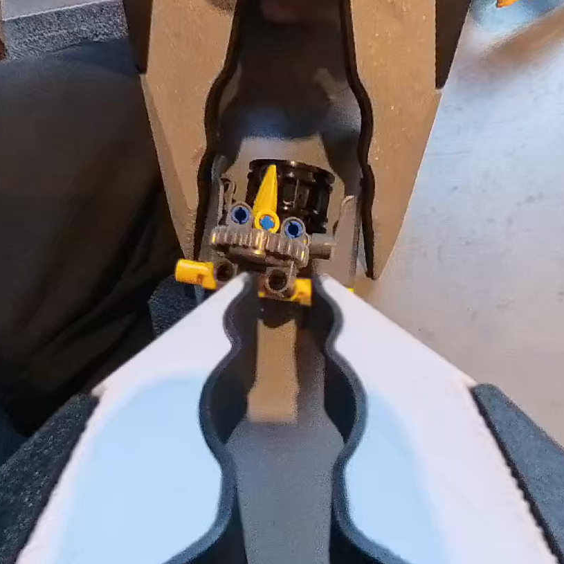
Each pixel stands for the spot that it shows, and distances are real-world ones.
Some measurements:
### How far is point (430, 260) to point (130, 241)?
~9.7 in

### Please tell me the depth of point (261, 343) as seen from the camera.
Depth: 7.8 in.

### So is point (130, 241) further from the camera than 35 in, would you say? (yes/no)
no

